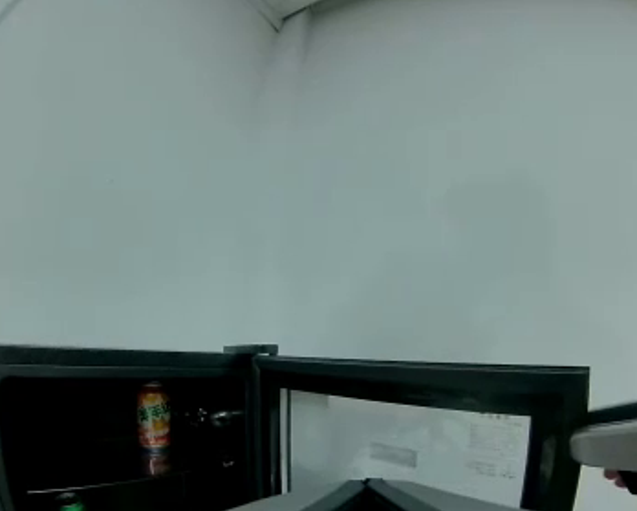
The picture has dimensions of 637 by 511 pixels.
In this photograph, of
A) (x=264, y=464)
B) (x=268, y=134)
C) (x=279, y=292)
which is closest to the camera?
(x=264, y=464)

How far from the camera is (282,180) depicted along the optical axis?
1018mm

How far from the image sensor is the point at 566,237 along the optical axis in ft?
1.652

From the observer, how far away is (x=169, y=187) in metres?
0.786

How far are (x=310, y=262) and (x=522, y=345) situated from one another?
620 millimetres

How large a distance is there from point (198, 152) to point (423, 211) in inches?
27.91

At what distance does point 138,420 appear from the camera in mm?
374

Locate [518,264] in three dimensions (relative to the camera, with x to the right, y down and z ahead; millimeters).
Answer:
(455, -2, 547)

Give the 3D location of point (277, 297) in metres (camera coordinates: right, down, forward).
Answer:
(-0.133, 0.131, 0.883)

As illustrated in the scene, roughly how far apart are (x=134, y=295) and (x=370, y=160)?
0.750 meters

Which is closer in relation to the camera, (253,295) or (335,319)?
(335,319)

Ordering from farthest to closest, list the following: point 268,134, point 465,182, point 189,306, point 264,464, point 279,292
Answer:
point 268,134
point 279,292
point 189,306
point 465,182
point 264,464

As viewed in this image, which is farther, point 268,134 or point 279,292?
point 268,134

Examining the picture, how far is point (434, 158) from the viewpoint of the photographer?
74.1 cm

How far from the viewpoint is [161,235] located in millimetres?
745

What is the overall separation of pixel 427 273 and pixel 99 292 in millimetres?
790

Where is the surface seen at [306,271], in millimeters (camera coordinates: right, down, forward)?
(-37, 49, 851)

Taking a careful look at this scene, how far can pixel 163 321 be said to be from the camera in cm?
69.6

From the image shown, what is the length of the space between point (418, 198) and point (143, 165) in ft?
2.440

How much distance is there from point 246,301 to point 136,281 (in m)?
0.354

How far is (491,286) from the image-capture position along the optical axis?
565mm

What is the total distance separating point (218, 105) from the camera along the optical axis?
3.213 ft

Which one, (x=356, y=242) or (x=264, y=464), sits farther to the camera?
(x=356, y=242)
